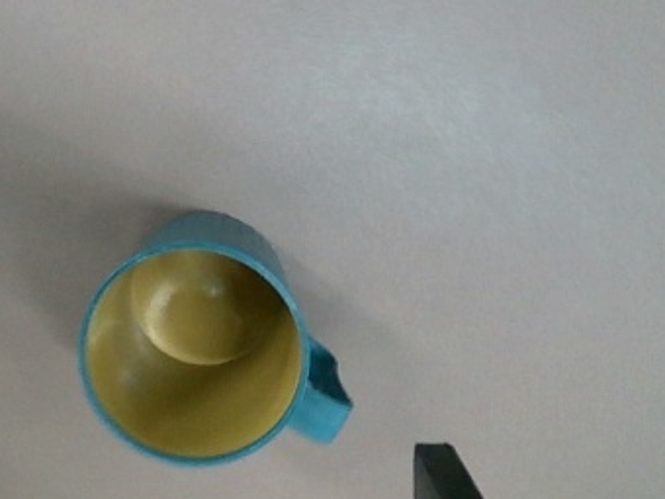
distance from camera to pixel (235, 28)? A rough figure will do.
~33 centimeters
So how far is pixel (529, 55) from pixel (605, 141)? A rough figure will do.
~5 centimeters
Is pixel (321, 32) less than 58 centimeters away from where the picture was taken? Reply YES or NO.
YES
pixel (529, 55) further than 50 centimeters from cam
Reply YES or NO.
NO
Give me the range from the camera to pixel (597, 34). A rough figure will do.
~35 centimeters
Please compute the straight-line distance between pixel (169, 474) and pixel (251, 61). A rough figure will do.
~20 centimeters
